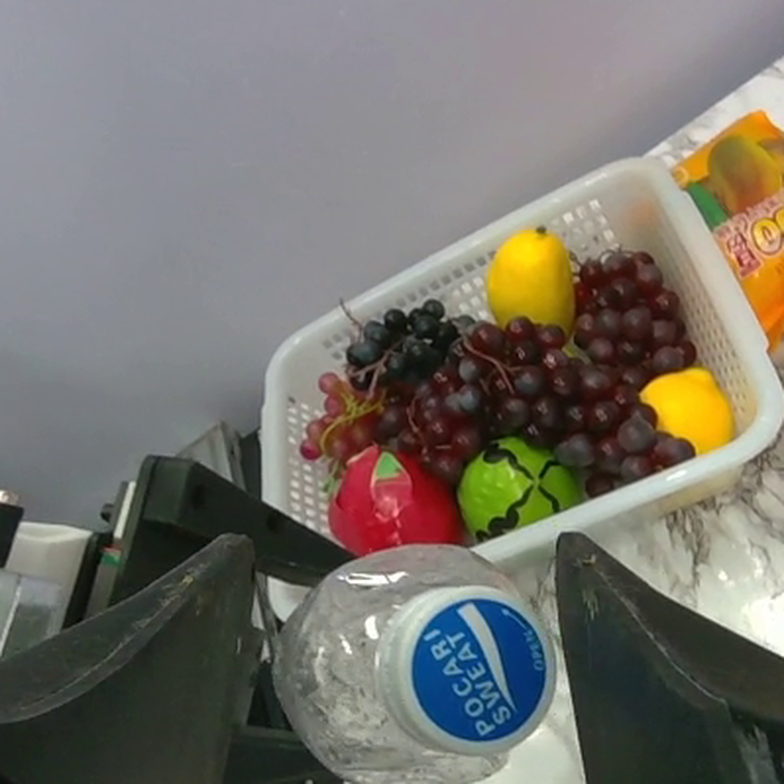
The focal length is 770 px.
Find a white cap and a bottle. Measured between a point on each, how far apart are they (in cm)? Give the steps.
White cap: at (464, 657), depth ≈ 13.3 cm
Bottle: at (413, 672), depth ≈ 13.2 cm
Difference in the image plane ≈ 0.9 cm
Depth difference = 13.3 − 13.2 = 0.1 cm
Total distance = √(difference in the image plane² + depth difference²) = √(0.9² + 0.1²) = 0.9 cm
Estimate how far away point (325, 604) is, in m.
0.185
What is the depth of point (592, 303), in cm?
56.0
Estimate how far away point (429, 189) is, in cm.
69.0
